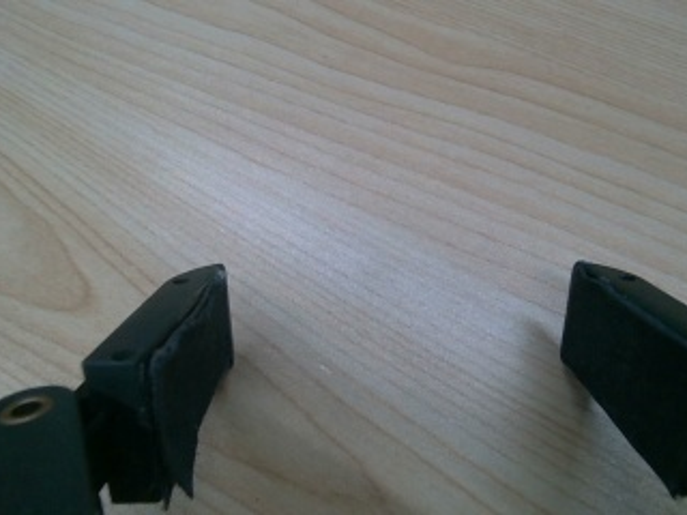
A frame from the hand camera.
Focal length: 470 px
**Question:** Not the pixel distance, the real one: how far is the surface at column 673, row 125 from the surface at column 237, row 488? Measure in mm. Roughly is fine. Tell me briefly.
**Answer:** I'd say 158 millimeters.

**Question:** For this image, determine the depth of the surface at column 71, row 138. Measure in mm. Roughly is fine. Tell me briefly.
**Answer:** That's 141 millimeters.

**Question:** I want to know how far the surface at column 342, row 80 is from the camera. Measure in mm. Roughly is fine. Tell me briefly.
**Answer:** About 151 millimeters from the camera.

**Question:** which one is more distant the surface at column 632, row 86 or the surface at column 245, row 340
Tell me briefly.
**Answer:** The more distant is the surface at column 632, row 86.

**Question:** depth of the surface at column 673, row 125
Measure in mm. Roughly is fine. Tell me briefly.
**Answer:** Roughly 139 millimeters from the viewpoint.

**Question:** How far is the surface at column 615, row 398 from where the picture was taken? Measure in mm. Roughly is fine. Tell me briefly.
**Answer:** 76 millimeters from the camera.

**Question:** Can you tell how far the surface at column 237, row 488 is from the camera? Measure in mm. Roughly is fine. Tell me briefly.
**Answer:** Somewhere near 96 millimeters.

